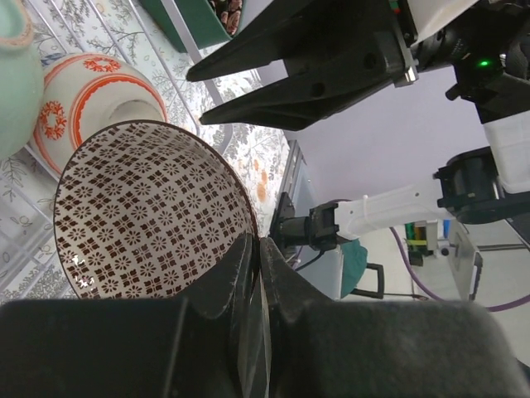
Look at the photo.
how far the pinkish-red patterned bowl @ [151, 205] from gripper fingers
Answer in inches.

Around 3.2in.

